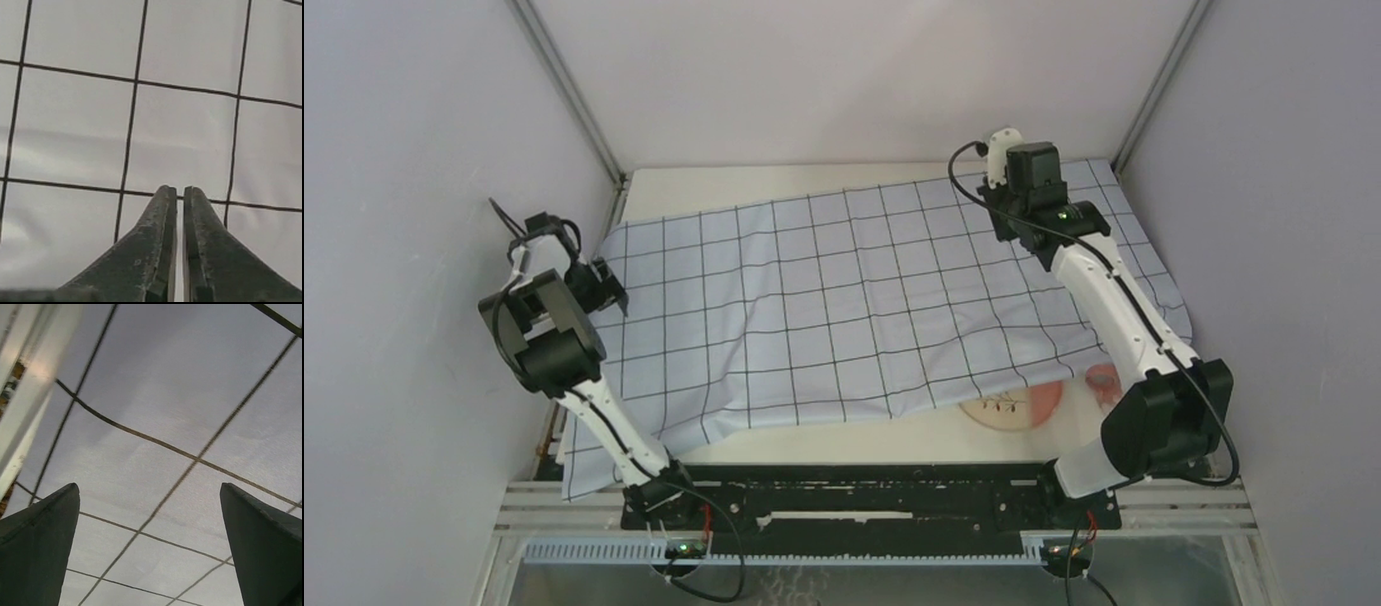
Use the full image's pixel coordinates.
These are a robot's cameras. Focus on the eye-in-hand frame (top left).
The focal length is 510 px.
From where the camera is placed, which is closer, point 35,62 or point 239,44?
point 35,62

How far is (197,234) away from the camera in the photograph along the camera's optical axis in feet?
0.334

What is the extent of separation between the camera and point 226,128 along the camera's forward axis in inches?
15.36

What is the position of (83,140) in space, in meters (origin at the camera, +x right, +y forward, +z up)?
(-0.048, 0.371, 0.008)

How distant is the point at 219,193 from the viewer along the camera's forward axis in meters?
0.389

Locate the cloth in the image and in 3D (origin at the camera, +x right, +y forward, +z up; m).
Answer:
(70, 31), at (-0.057, 0.368, 0.086)

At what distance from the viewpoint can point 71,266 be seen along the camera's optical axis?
369mm

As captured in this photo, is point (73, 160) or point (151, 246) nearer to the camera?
point (151, 246)

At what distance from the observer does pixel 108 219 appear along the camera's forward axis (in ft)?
1.228

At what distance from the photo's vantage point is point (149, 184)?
1.246 ft

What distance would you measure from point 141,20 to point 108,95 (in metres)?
0.061

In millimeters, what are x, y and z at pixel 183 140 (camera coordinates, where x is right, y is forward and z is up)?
(25, 384, 8)

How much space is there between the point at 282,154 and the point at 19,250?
20.9 centimetres

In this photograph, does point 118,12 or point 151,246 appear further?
point 118,12

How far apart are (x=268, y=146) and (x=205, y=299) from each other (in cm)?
33.7

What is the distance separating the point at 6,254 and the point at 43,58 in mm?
138

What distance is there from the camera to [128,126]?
37.7cm

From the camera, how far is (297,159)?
401 mm
